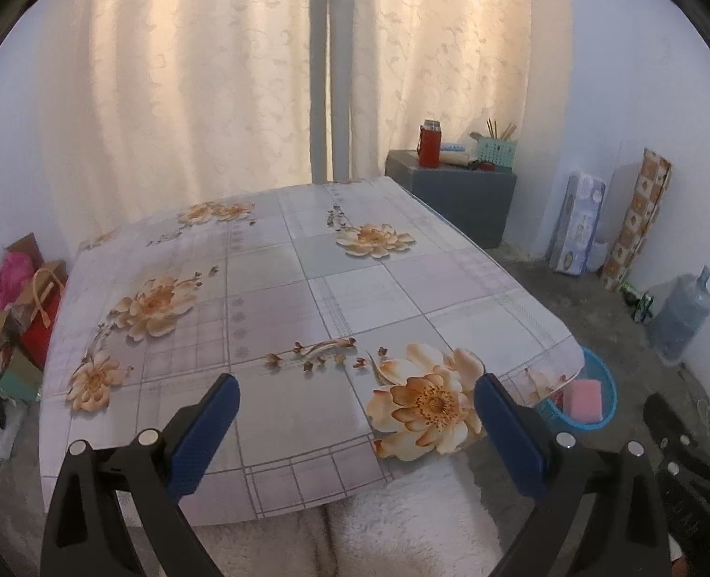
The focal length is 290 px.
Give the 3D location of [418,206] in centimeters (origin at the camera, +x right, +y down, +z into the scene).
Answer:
(11.3, -14.6, 49.4)

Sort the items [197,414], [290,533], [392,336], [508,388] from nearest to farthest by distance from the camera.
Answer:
1. [197,414]
2. [290,533]
3. [508,388]
4. [392,336]

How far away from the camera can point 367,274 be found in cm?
33.6

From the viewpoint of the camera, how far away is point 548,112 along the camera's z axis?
87.4cm

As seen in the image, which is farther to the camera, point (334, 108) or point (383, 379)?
point (334, 108)

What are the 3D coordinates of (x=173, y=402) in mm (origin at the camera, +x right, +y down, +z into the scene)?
(-148, 92, 190)

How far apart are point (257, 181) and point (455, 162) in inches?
30.13

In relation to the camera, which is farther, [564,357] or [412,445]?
[564,357]

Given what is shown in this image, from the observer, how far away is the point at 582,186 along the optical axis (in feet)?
2.985

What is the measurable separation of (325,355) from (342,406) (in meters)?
0.051

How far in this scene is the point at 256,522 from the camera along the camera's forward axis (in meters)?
0.130

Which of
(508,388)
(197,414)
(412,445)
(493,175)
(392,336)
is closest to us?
(197,414)

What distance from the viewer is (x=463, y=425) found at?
0.622 feet

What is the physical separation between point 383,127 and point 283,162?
416mm

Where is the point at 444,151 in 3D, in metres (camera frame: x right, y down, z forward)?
(0.354, -0.545, 1.021)

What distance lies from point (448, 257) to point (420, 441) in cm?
24.9

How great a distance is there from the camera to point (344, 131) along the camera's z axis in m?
0.949

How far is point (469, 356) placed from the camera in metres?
0.239

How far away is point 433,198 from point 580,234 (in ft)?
2.424

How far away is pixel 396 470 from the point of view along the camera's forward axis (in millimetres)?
166

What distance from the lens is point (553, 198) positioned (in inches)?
40.87

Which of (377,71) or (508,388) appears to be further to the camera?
(377,71)

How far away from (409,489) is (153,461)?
0.563 ft
